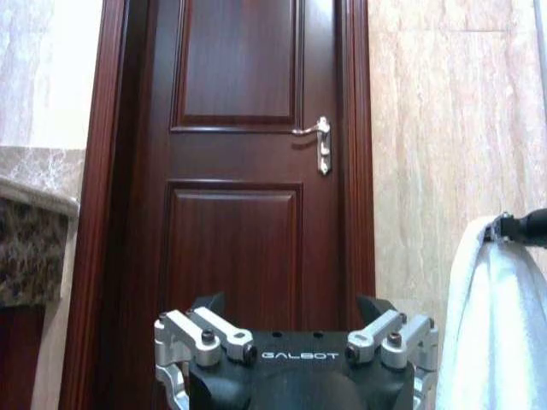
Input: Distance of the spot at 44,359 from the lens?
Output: Around 76.2 cm.
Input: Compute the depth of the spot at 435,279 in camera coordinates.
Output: Around 75.7 cm.
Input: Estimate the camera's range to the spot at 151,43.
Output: Around 98.4 cm.
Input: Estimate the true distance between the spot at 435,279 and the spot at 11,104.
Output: Around 132.3 cm.
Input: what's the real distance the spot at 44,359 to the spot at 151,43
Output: Around 80.7 cm.
